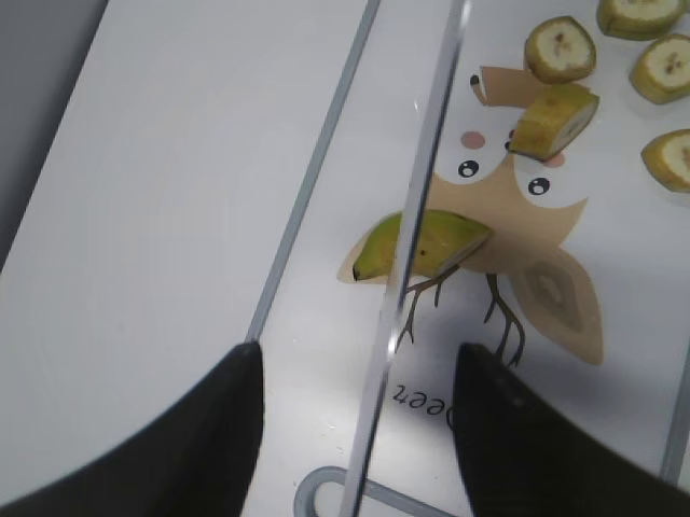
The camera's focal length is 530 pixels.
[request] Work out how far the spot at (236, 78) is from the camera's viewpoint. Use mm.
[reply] Close to 339 mm.
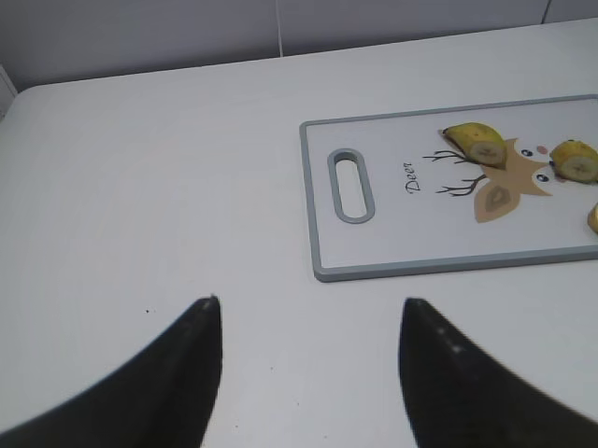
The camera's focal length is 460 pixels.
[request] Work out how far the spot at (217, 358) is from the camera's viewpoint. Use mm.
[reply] Close to 114 mm.
